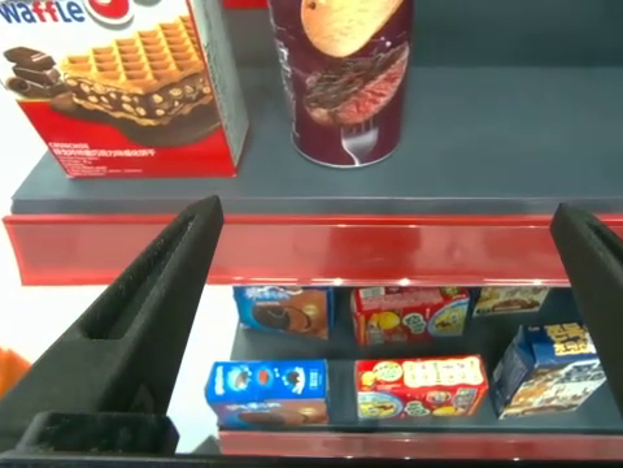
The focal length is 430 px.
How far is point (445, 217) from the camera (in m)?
0.211
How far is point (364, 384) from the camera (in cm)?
46.6
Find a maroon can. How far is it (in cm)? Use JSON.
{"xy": [343, 78], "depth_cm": 19.2}
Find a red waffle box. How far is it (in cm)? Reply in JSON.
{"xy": [126, 86], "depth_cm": 18.7}
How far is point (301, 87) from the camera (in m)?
0.203
